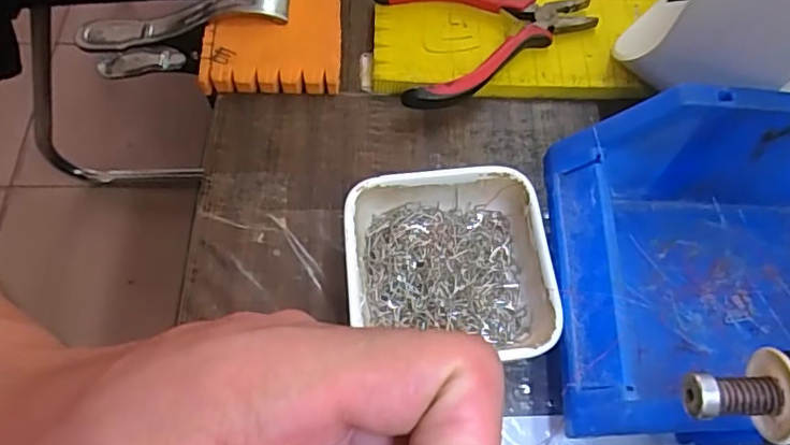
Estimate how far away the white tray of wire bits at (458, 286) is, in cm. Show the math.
Edges: (345, 266), (553, 267)
Real span ≈ 8.8 cm
Span in pixels = √((553 - 345)² + (267 - 266)²) = 208 px
Focal length ≈ 600 px
Distance = focal length · real span / span in pixels = 600 · 8.8 / 208 = 25.4 cm
